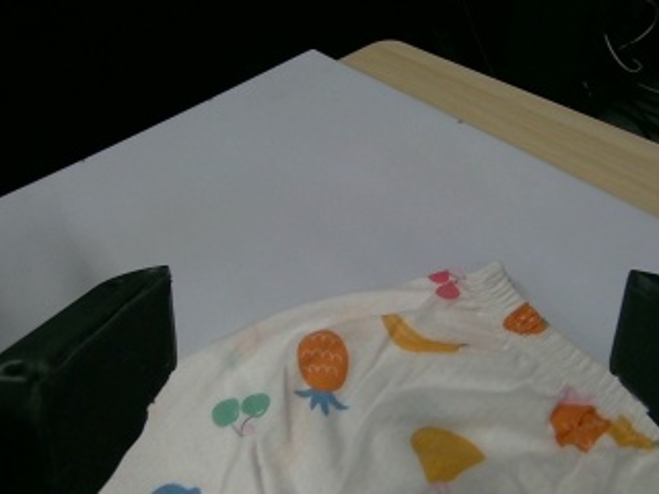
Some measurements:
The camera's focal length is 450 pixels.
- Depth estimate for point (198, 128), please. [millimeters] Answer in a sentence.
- Relative to the camera, point (198, 128) sits at a depth of 399 millimeters.
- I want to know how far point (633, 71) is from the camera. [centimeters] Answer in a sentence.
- The distance from the camera to point (633, 71) is 124.9 centimeters.
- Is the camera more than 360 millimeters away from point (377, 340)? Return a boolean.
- False
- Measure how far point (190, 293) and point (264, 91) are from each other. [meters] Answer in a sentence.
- The Euclidean distance from point (190, 293) to point (264, 91) measures 0.231 meters.
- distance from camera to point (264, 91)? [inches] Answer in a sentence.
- In this image, the depth of point (264, 91) is roughly 16.7 inches.
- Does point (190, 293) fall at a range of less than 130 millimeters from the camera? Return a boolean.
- False
